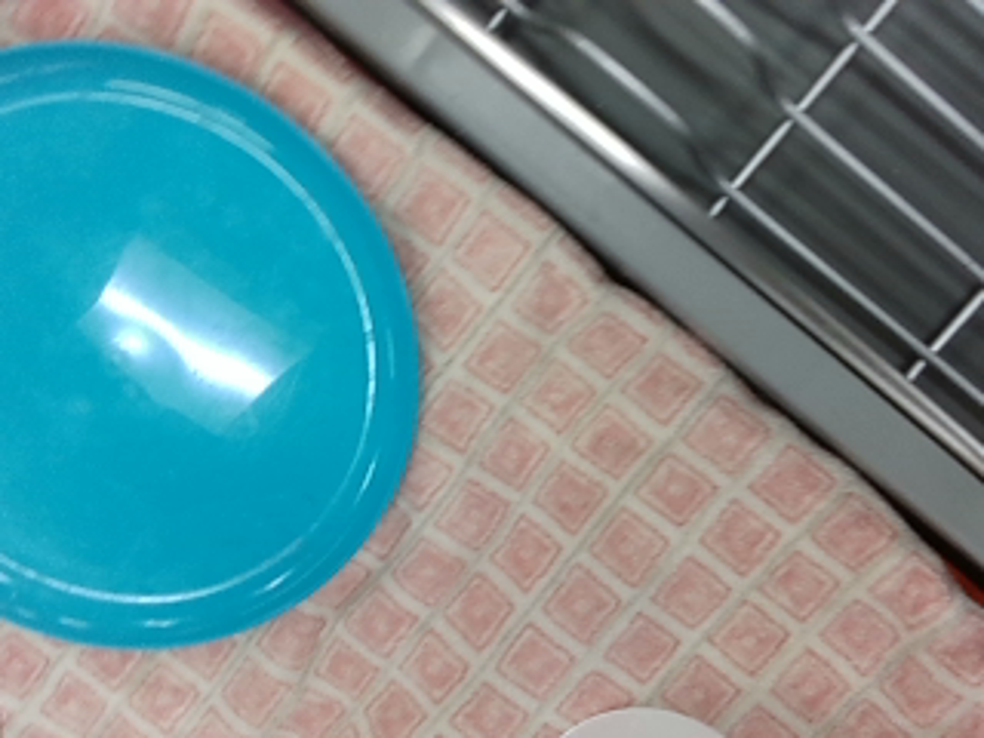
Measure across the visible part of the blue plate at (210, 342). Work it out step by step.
Real span: about 16.2 cm
Edge pixels: (209, 75), (209, 638)
Span in pixels = 638 - 75 = 563 px
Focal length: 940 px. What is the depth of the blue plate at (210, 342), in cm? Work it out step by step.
Distance from the camera = focal length * real span / span in pixels = 940 * 16.2 / 563 = 27.0 cm
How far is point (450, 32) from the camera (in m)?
0.23
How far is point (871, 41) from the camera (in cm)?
29.2
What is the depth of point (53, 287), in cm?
27.0
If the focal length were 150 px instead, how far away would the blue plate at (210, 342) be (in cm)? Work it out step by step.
Distance from the camera = focal length * real span / span in pixels = 150 * 16.2 / 563 = 4.3 cm
